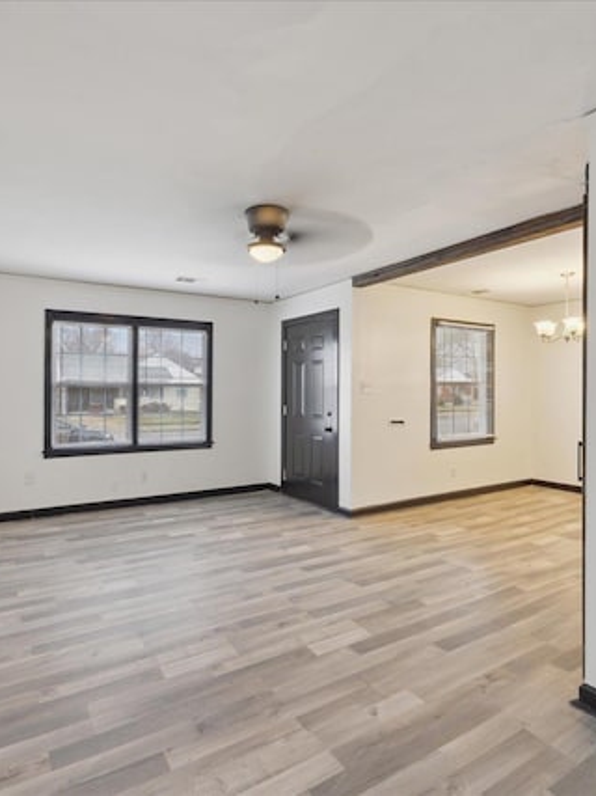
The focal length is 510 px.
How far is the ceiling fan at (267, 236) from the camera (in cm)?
314.8
